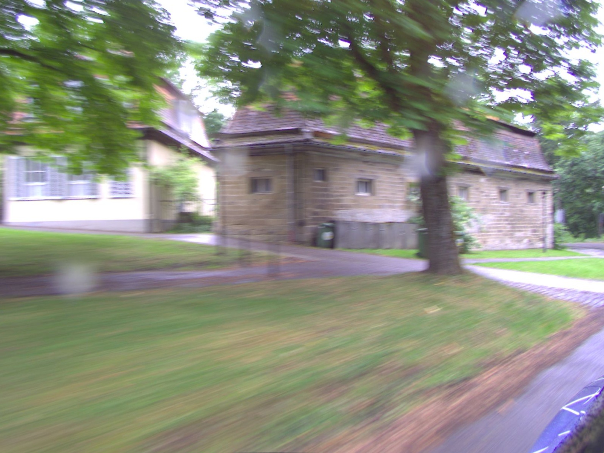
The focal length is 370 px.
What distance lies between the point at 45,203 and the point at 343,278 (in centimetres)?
1524

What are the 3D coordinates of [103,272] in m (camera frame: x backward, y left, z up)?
(-7.41, 4.07, -0.91)

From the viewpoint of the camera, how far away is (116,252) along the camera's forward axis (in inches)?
368

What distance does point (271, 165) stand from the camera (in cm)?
1464

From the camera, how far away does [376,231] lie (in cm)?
1554

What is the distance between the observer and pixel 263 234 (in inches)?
580

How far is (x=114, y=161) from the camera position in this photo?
417 inches

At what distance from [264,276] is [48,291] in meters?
3.88

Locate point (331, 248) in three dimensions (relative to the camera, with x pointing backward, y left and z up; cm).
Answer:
(-1379, -105, -77)

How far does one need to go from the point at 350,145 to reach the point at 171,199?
882 cm

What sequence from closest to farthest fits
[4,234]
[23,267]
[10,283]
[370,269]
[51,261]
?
[10,283] < [23,267] < [51,261] < [370,269] < [4,234]

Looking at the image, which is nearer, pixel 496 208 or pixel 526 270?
pixel 526 270

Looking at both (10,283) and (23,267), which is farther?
(23,267)

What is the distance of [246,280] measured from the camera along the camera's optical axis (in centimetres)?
723

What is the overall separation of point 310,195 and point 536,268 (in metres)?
7.90

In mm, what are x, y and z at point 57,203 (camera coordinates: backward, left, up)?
(-16025, 10937, 994)

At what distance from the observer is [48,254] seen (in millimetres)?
8436

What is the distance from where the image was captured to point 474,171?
826 inches

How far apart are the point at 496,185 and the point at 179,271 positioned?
65.7ft

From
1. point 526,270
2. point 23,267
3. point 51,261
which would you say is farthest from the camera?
point 526,270

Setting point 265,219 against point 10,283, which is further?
point 265,219

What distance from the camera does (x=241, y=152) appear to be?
49.1 ft

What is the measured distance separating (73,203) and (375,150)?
1337 cm
